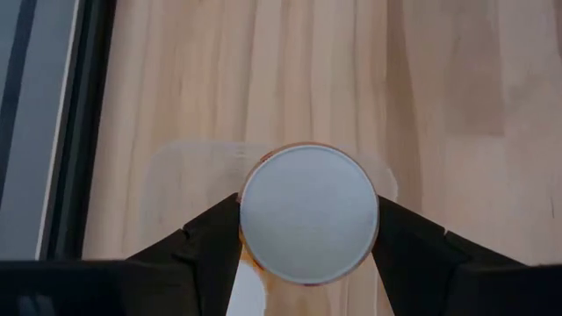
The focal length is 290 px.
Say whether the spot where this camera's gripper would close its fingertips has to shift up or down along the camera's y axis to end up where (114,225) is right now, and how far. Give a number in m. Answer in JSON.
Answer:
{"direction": "down", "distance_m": 0.032}

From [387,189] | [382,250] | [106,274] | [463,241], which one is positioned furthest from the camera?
[387,189]

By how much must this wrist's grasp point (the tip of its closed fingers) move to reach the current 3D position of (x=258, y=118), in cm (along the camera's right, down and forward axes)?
(-3.0, -5.4, 12.1)

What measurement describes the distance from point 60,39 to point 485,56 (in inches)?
14.04

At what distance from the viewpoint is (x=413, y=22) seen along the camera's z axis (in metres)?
0.236

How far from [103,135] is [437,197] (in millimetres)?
273

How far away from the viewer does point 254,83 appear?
9.22 inches

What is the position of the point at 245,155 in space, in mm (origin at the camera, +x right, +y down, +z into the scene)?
(-30, -4, 227)

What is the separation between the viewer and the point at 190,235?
2.77 inches

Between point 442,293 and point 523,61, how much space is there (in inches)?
9.95

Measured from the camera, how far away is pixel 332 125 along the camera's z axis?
0.227m

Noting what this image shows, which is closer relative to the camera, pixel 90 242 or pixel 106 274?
pixel 106 274

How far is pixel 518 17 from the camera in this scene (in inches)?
9.11

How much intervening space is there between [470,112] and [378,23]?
10.4cm

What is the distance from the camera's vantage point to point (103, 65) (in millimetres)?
239

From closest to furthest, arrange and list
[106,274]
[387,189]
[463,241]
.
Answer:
[106,274] < [463,241] < [387,189]

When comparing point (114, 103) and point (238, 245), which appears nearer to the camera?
point (238, 245)

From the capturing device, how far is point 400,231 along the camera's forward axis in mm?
79

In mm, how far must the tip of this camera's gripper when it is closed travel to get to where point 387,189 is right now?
130

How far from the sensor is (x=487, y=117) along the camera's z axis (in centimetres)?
22.2

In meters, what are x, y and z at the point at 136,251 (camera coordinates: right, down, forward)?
(-0.115, 0.071, 0.222)

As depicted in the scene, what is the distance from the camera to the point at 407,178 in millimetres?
219

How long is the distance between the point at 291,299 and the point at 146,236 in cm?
12.3

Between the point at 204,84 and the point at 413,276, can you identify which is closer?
the point at 413,276

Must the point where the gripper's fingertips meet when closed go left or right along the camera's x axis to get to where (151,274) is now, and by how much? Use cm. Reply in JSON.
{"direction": "left", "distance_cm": 3.1}

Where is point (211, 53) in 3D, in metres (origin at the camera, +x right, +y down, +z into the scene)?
(-0.061, -0.091, 0.239)

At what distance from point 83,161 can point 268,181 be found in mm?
213
